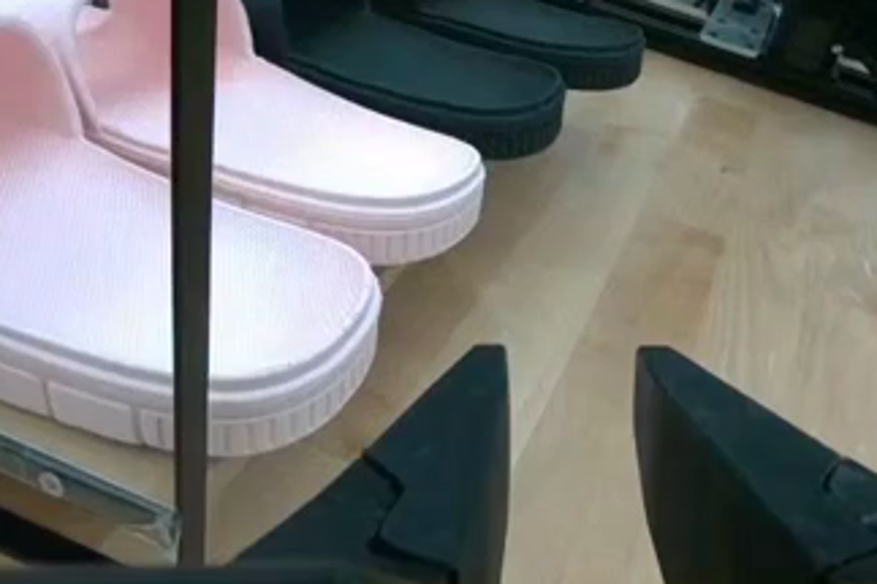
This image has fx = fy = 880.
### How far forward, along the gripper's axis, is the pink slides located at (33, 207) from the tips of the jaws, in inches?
around 5.7in

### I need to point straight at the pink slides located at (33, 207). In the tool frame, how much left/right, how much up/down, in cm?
left 14.6cm and down 2.2cm

